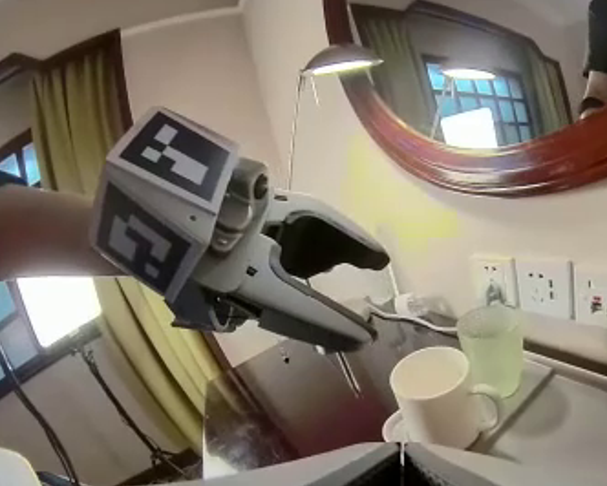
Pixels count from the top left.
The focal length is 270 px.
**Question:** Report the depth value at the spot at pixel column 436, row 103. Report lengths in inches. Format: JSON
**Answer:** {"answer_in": 15.9}

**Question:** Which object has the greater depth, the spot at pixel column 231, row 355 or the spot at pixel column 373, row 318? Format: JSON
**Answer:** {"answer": "spot at pixel column 231, row 355"}

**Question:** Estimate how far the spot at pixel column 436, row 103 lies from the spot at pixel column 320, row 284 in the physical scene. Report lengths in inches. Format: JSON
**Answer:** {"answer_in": 42.6}

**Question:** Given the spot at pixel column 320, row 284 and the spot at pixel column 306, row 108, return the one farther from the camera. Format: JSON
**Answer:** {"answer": "spot at pixel column 320, row 284"}

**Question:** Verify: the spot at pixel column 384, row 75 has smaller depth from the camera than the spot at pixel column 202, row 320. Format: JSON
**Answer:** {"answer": false}

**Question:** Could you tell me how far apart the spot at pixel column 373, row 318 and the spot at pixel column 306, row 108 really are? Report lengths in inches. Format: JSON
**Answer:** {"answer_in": 28.7}

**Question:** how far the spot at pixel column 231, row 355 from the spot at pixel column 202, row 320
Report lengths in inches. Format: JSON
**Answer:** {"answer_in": 48.4}

